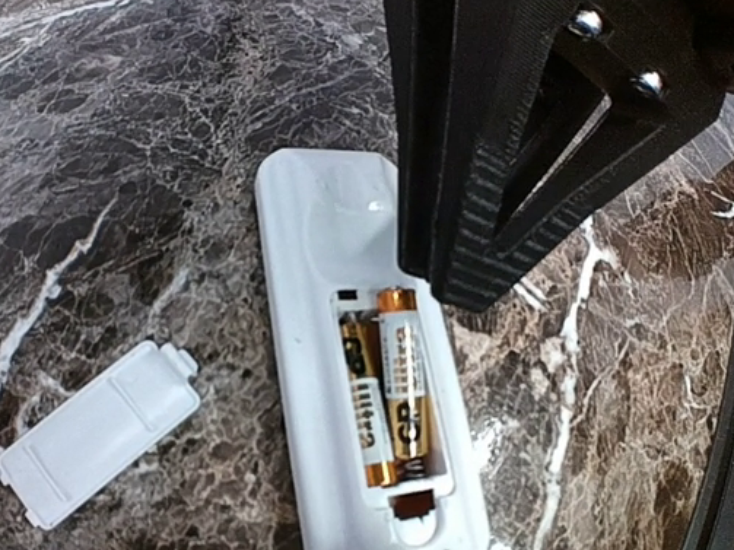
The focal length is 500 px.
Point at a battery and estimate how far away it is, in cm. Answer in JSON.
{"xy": [362, 353], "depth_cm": 12.8}
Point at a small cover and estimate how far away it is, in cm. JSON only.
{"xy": [140, 397], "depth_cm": 12.8}
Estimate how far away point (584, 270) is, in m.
0.184
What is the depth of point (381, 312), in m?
0.128
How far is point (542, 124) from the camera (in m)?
0.104
